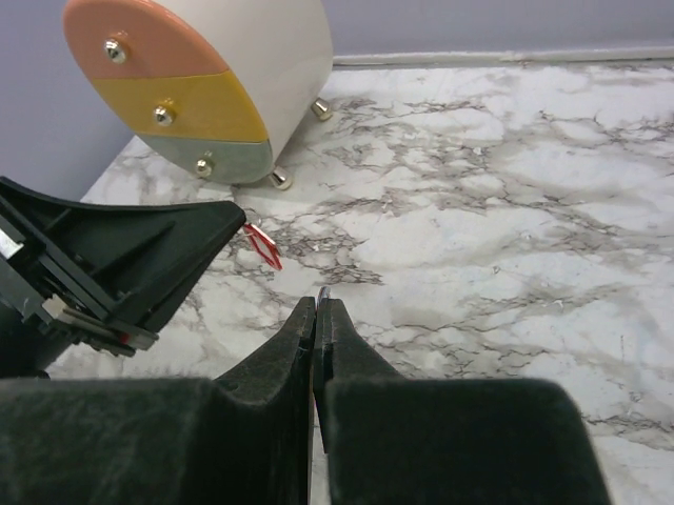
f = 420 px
Input: What's the camera depth reading for pixel (522, 350) in cm? Round it. Just the number.
Output: 32
Input: How far apart are pixel (373, 222) and pixel (378, 413) in real space, point to point in cm? Round it. Just the number.
Output: 42
Input: what depth is pixel (633, 325) at
Report lengths in cm. Round it. Just the number.
Output: 31
Input: Relative to the camera, is pixel (373, 222) farther off than pixel (378, 413)?
Output: yep
Input: Depth of pixel (523, 137) from the viewer in cm? Round it. Just the number.
Output: 44
